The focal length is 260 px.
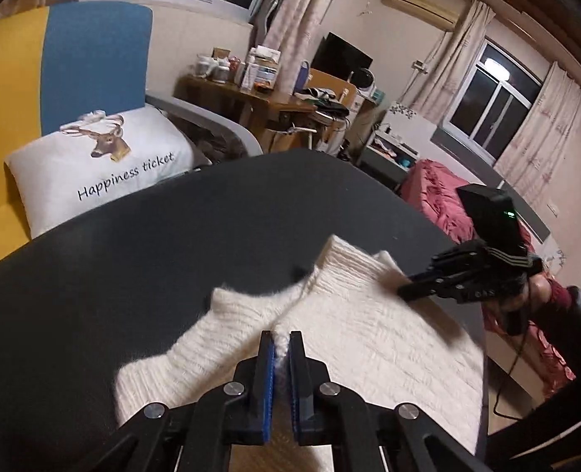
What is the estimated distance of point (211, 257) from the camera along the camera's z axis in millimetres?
249

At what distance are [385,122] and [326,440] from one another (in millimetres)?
2997

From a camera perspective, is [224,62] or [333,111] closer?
[224,62]

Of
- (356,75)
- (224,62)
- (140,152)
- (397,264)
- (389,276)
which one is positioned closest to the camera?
(389,276)

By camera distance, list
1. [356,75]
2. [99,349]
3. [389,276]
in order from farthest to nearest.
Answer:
1. [356,75]
2. [389,276]
3. [99,349]

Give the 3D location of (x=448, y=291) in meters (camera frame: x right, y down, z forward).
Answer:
(0.156, 0.050, 0.216)

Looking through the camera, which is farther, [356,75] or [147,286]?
[356,75]

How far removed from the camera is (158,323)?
0.571ft

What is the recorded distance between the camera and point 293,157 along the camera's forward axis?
565 mm

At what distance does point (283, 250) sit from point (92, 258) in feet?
0.688

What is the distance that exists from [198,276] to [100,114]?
64.2cm

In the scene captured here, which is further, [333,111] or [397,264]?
[333,111]

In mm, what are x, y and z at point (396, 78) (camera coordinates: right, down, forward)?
(1213, -1846, 2377)

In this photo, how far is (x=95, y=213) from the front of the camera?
9.18 inches

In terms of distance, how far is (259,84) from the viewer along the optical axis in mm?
1117

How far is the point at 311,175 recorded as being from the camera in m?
0.515

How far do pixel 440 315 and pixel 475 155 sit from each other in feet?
9.685

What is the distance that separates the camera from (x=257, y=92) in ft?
3.475

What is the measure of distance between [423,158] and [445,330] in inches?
107.46

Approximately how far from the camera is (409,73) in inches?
90.73

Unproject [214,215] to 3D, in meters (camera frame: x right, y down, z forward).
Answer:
(-0.091, -0.026, 0.304)

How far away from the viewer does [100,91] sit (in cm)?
52.0

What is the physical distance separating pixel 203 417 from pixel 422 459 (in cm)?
6.3
